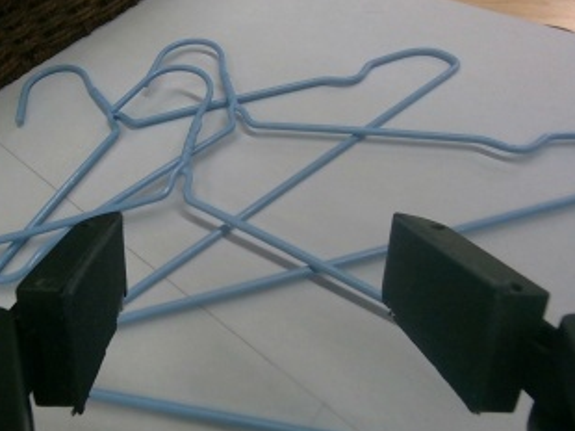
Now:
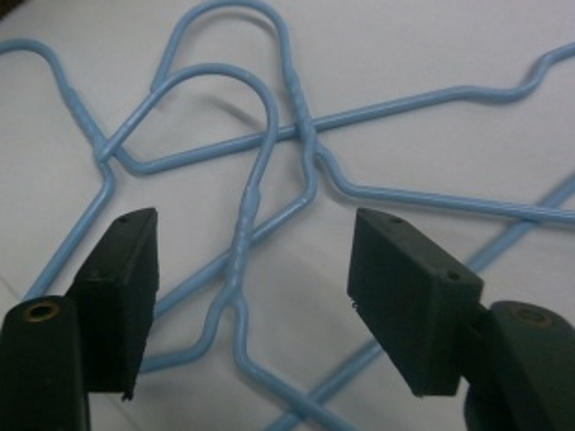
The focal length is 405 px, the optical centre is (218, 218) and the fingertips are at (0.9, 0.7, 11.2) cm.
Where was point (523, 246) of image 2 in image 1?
[353, 150]
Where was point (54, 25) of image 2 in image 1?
[86, 57]
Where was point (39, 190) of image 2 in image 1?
[72, 138]
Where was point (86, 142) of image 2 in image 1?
[102, 114]
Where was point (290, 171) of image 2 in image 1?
[222, 121]
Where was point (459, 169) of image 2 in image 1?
[319, 115]
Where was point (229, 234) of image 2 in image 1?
[180, 149]
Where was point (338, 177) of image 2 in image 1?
[248, 120]
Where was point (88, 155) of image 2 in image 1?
[103, 120]
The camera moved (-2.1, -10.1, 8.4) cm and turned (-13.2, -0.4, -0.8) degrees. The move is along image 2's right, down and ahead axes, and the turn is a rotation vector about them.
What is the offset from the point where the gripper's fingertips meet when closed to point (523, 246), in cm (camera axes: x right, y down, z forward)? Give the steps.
Same point in image 1: (353, 150)
Lens distortion: small
Corrected for the turn = (353, 150) rotated by (13.2, 0.4, 0.8) degrees = (367, 50)
Shift in y = 50 - 246 = -196 px
Pixels from centre = 50 - 218 = -168 px
Depth = (focal length * move down - pixels from centre * move ahead) / shift = (405 * (-10.1) - (-168) * 8.4) / (-196) = (-4090.5 - (-1411.2)) / (-196) = -2679.3 / (-196) = 13.7 cm
Right of the camera: about 10.5 cm
Down from the camera: about 0.9 cm
From the fingertips = (right, down, depth) - fingertips = (10.5, 0.9, 13.7) - (0.9, 0.7, 11.2) = (9.6, 0.2, 2.5) cm
Is that point where the fingertips would close? no
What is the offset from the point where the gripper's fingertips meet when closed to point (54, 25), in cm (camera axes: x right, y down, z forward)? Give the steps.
Same point in image 1: (86, 57)
Lens distortion: small
Corrected for the turn = (86, 57) rotated by (13.2, 0.4, 0.8) degrees = (75, -66)
Shift in y = -66 - 25 = -91 px
Pixels from centre = -66 - 218 = -284 px
Depth = (focal length * move down - pixels from centre * move ahead) / shift = (405 * (-10.1) - (-284) * 8.4) / (-91) = (-4090.5 - (-2385.6)) / (-91) = -1704.9 / (-91) = 18.7 cm
Right of the camera = (x - centre x) * depth / focal length = (54 - 218) * 18.7 / 405 = -7.6 cm
Down from the camera = (y - centre y) * depth / focal length = (25 - 218) * 18.7 / 405 = -8.9 cm
From the fingertips = (right, down, depth) - fingertips = (-7.6, -8.9, 18.7) - (0.9, 0.7, 11.2) = (-8.5, -9.6, 7.5) cm
Is that point where the fingertips would close? no
